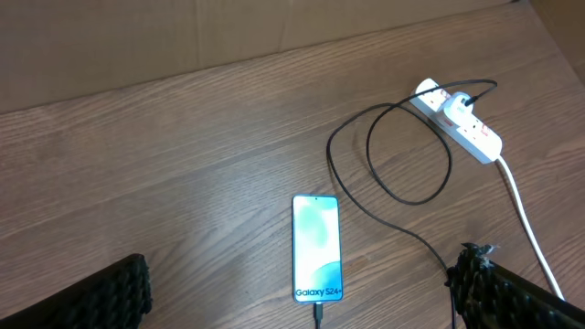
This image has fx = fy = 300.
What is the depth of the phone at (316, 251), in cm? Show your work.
Actual size ≈ 15.6 cm
Endpoints: (315, 196), (318, 301)
Size in the image = sqrt((318 - 315)^2 + (301 - 196)^2) = 105 px
Distance from the camera = focal length * actual size / size in the image = 300 * 15.6 / 105 = 44.6 cm
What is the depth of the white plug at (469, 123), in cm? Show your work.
Actual size ≈ 17.7 cm
Endpoints: (432, 92), (500, 150)
Size in the image = sqrt((500 - 432)^2 + (150 - 92)^2) = 89 px
Distance from the camera = focal length * actual size / size in the image = 300 * 17.7 / 89 = 59.7 cm
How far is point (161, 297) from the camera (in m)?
0.40
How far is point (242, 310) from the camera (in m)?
0.41
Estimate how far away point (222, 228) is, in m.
0.44
